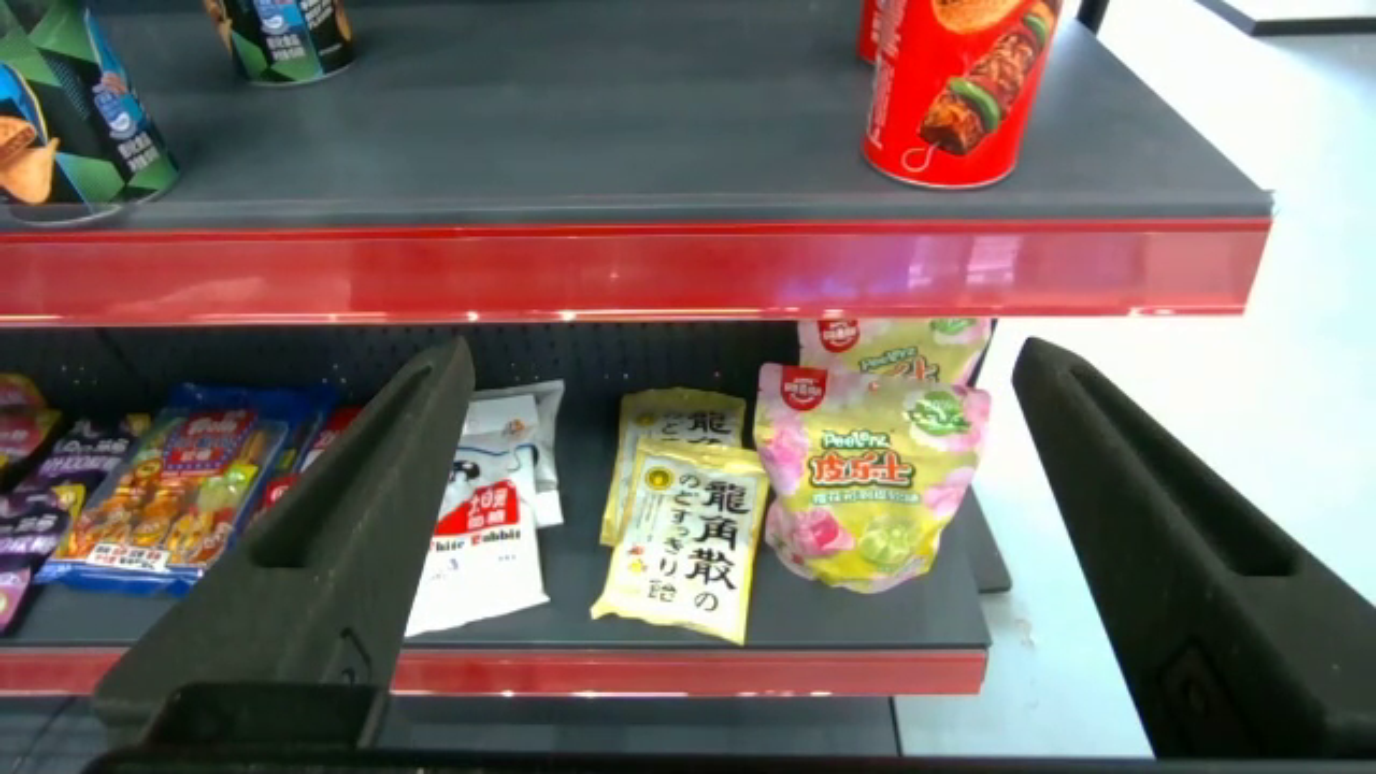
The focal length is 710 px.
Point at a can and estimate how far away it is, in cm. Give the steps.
Pixel: (962, 46)
Edge pixels: (875, 75), (1032, 99)
Apparent span = sqrt((1032 - 875)^2 + (99 - 75)^2) = 159 px
True span: about 6.1 cm
Distance = focal length * true span / apparent span = 710 * 6.1 / 159 = 27.2 cm
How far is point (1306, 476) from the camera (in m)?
1.316
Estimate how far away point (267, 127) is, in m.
0.363
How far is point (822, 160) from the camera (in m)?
0.313
